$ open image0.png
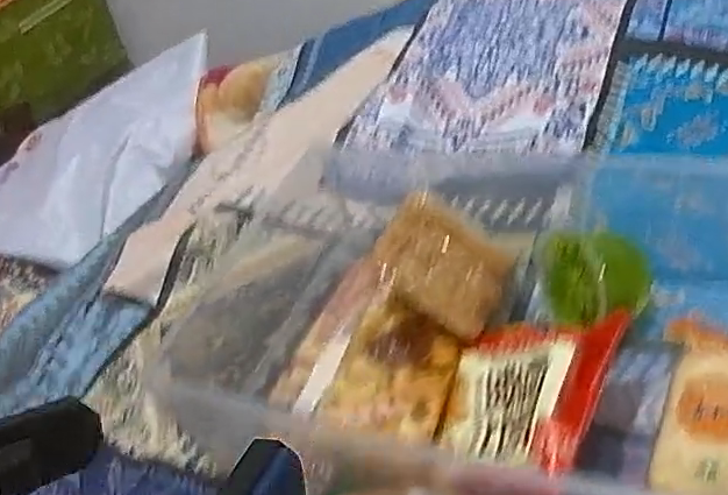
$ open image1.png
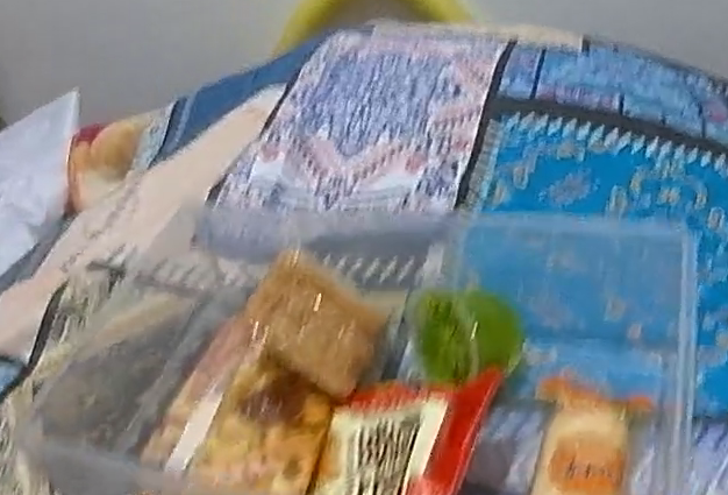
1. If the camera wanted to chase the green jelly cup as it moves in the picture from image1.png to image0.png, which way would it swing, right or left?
Right.
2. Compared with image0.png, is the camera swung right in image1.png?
Yes.
